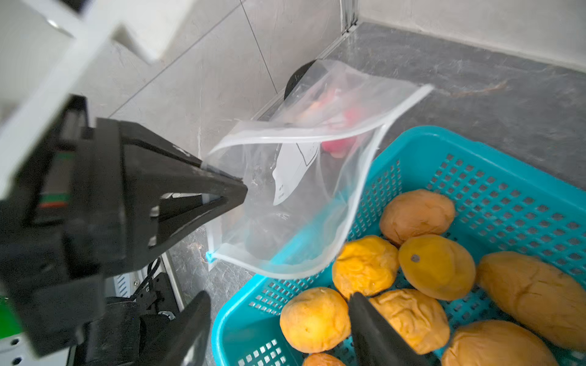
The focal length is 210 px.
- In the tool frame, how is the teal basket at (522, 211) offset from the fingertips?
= 0.239 meters right, 0.027 meters down and 0.111 meters forward.
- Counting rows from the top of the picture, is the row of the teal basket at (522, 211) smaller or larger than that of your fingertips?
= Smaller.
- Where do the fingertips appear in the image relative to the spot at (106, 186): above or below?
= Below.
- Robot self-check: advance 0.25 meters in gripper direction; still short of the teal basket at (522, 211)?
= No.
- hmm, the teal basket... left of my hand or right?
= right
